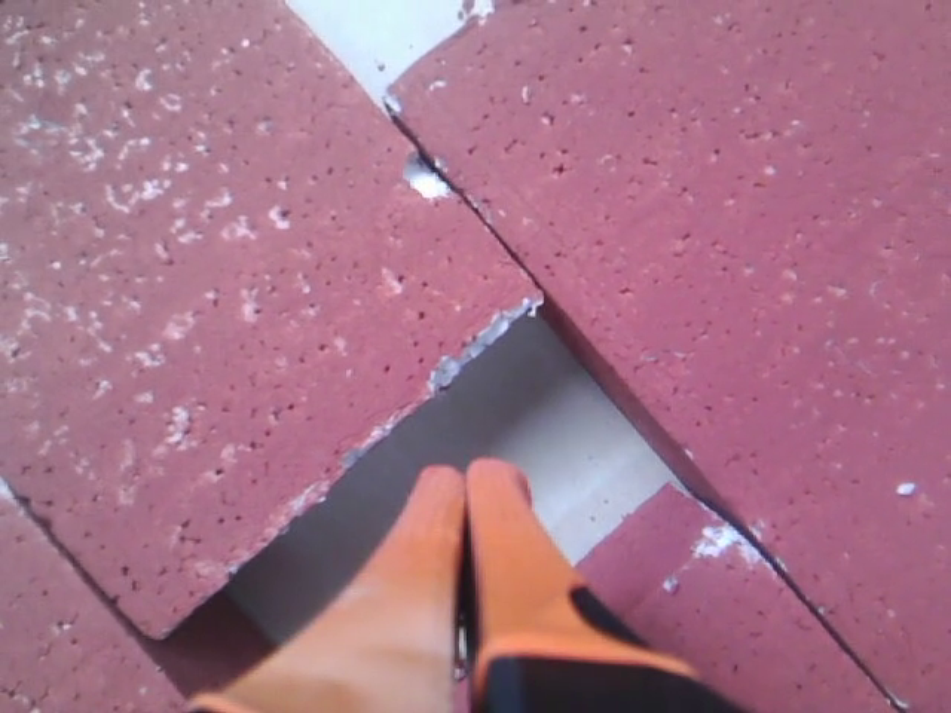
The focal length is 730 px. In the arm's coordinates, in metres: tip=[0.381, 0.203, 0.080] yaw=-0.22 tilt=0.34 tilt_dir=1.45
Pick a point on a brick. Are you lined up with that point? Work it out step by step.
Brick: at (235, 296)
Where the gripper would land: (476, 427)
Offset right in the picture: about -0.055 m
Offset up in the picture: about 0.037 m
Picture right, in the arm's axes = (cos(yaw), sin(yaw)) = (cos(-0.22), sin(-0.22)) = (0.976, -0.218)
Picture up, in the arm's axes = (-sin(yaw), cos(yaw)) = (0.218, 0.976)
Move = offset right * picture right + offset up * picture up = -0.055 * (0.976, -0.218) + 0.037 * (0.218, 0.976) = (-0.046, 0.048) m
New position = tip + move = (0.381, 0.203) + (-0.046, 0.048) = (0.335, 0.251) m
Length of the move = sqrt((-0.046)^2 + 0.048^2) = 0.066 m
Lined up (within 0.02 m)? 0.066 >= 0.02, so no
